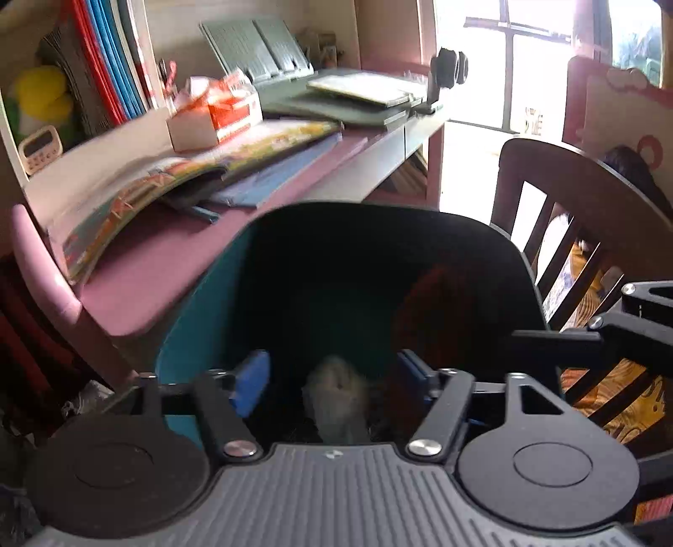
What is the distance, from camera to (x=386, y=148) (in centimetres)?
46.6

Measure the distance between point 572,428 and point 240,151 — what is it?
0.374m

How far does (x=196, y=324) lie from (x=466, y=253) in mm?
218

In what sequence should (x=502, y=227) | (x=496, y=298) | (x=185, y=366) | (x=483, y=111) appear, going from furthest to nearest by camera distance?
(x=483, y=111), (x=502, y=227), (x=496, y=298), (x=185, y=366)

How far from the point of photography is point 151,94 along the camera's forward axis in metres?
0.406

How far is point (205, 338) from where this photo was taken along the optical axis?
199 mm

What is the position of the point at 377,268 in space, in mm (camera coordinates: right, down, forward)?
(41, -9, 291)

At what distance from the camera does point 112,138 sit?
0.381 metres

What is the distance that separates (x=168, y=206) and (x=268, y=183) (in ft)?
0.346

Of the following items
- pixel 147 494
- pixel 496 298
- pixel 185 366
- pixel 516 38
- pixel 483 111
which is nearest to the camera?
pixel 147 494

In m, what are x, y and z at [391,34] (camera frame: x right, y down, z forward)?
(0.207, -0.862, 0.856)

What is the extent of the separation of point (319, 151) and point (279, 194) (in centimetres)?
10.1

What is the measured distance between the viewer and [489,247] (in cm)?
23.4

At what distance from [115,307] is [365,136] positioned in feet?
1.214

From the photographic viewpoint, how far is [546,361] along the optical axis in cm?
12.3

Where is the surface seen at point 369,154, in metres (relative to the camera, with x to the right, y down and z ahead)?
(0.051, -0.174, 0.420)

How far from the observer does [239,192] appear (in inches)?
11.20

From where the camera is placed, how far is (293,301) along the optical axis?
0.309 meters

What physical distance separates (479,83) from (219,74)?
7.511 feet

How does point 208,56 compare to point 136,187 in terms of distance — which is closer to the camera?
point 136,187

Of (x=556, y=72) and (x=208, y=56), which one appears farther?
(x=556, y=72)

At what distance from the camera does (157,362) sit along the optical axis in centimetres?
14.8

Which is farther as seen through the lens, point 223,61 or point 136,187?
point 223,61
